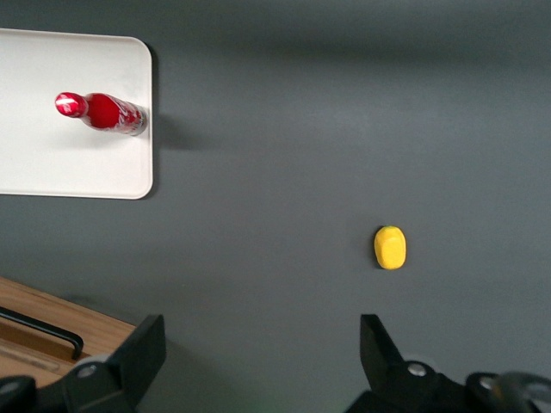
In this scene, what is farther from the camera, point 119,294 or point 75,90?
point 119,294

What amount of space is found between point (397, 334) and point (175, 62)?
0.646 meters

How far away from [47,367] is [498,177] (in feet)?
2.612

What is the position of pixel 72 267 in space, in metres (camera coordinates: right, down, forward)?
(-0.376, 0.110, 0.597)

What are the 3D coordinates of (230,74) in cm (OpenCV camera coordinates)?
(-8.3, -22.4, 56.0)

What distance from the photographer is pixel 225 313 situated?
0.624m

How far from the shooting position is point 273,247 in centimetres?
60.9

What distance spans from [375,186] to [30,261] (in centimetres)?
63.8

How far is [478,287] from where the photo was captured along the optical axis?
641 millimetres

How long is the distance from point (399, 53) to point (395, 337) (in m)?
0.529

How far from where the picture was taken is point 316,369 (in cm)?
65.1

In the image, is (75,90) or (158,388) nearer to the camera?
(75,90)

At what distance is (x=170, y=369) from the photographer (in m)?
0.637

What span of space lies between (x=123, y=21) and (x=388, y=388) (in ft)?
2.106

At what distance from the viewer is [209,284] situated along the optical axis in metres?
0.614

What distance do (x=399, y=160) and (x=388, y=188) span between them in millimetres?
52

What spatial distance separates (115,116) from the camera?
455mm

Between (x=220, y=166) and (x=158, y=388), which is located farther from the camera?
(x=158, y=388)

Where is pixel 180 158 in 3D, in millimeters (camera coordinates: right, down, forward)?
(-173, -84, 578)

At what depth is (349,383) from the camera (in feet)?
2.163

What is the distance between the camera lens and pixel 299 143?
58.3cm
